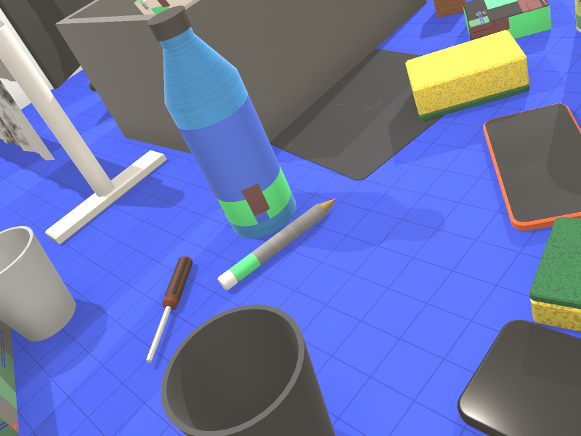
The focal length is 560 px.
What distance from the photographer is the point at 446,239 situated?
425mm

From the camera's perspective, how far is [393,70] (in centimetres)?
66.2

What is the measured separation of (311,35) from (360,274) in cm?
33.2

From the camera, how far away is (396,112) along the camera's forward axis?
58.8cm

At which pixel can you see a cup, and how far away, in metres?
[31, 287], 0.473 metres

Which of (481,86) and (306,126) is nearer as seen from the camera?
(481,86)

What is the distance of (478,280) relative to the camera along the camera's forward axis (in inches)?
15.16

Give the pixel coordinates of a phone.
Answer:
[537, 164]

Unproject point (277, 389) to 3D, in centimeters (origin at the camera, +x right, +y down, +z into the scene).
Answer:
(-0.7, 10.1, 33.3)

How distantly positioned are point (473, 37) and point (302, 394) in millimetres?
497

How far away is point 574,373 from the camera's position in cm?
30.4

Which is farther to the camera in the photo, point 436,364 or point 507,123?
point 507,123

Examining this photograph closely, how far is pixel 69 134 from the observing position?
60.5cm

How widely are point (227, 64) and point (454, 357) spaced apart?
272 millimetres

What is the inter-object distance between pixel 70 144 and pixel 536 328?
494mm

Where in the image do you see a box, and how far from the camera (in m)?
(507,17), 0.605 m

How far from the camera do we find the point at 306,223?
484 mm

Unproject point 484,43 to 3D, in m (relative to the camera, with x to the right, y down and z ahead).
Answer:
(0.191, -0.171, 0.556)

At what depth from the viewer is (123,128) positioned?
775 millimetres

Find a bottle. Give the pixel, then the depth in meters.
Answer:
(221,128), 0.441 meters

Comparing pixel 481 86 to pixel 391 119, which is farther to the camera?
pixel 391 119
